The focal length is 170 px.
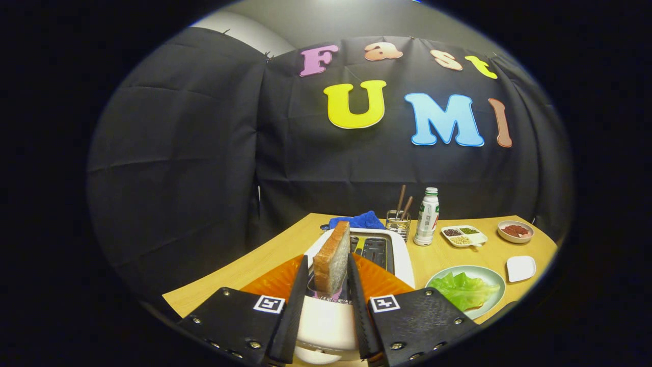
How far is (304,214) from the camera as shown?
89.0 cm

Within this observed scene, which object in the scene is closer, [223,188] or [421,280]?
[421,280]

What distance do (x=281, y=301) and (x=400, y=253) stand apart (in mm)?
153

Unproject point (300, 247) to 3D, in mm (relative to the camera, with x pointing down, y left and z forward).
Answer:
(202, 94, 479)

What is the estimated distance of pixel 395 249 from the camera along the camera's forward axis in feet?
0.60

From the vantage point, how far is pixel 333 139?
770 millimetres

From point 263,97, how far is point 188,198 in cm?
82.6

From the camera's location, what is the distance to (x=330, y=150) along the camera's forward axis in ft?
2.56

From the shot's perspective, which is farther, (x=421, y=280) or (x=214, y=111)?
(x=214, y=111)

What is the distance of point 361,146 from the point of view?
730 millimetres

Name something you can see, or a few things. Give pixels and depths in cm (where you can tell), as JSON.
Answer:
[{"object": "bread slice", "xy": [331, 257]}, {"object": "toaster", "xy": [403, 254], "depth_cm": 16.8}]

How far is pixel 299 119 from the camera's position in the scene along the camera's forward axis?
81.0 cm

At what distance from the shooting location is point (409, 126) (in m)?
0.64

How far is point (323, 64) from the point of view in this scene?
72.7 cm

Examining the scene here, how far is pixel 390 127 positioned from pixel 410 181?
0.29 meters

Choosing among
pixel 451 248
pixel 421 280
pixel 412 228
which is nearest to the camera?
pixel 421 280

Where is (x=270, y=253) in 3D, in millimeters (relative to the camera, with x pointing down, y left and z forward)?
(214, 181, 438)

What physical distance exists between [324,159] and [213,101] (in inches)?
28.86
